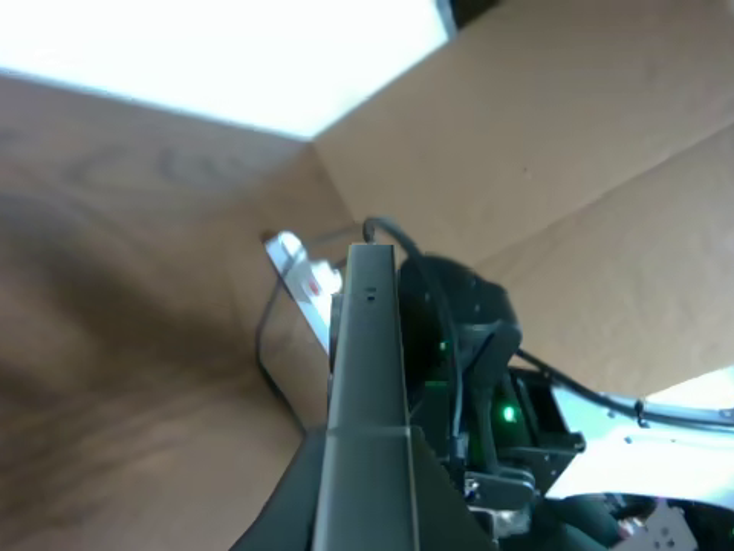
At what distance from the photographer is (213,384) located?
473 mm

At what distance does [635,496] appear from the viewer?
0.31 m

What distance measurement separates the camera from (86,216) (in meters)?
0.44

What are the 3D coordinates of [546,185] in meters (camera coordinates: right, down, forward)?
(0.355, -0.176, 0.970)

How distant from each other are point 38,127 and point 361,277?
454 mm

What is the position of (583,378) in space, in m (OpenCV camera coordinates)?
(0.444, 0.212, 1.002)

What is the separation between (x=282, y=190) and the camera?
85.6 centimetres

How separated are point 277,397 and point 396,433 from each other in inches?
19.39

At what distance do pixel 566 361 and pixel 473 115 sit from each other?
53.6 centimetres

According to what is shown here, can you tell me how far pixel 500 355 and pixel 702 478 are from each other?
17.8 cm

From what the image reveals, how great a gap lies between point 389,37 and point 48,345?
0.72 meters

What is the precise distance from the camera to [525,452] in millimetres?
270

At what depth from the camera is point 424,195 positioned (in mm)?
1052

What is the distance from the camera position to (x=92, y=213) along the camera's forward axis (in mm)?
449

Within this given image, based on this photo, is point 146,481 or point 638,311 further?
point 638,311

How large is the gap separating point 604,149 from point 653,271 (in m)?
0.25

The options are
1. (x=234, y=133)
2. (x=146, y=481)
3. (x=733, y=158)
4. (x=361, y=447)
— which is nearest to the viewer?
(x=361, y=447)

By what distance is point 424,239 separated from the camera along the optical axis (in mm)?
1066

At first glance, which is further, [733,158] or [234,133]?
[733,158]

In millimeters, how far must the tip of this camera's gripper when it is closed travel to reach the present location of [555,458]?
216

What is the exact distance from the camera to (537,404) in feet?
1.01

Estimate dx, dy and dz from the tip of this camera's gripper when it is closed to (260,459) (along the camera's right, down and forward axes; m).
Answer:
(-0.103, 0.143, 0.383)

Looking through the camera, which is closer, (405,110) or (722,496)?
(722,496)

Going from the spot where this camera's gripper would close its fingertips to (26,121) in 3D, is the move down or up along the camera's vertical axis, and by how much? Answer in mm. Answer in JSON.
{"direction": "up", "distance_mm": 167}

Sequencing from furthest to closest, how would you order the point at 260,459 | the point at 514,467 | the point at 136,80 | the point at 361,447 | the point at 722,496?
the point at 136,80, the point at 260,459, the point at 722,496, the point at 514,467, the point at 361,447

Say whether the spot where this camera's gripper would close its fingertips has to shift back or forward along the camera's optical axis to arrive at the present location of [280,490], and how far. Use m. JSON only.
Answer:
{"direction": "back", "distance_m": 0.026}

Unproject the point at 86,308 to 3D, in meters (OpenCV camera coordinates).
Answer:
(-0.220, 0.026, 0.393)
